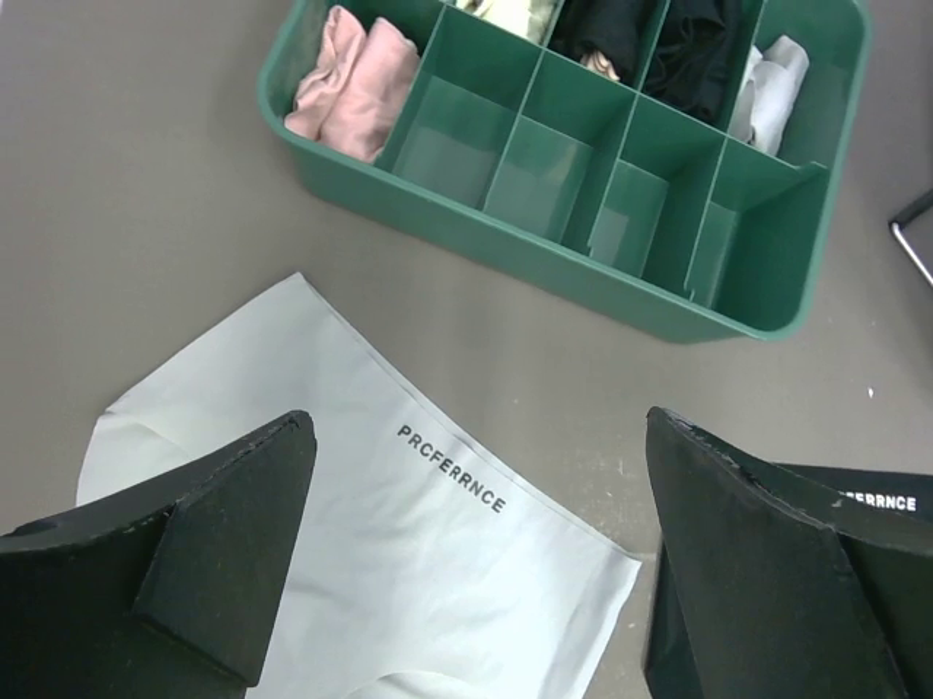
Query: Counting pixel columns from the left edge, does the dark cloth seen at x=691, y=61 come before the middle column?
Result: no
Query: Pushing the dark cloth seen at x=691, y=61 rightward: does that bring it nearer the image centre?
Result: no
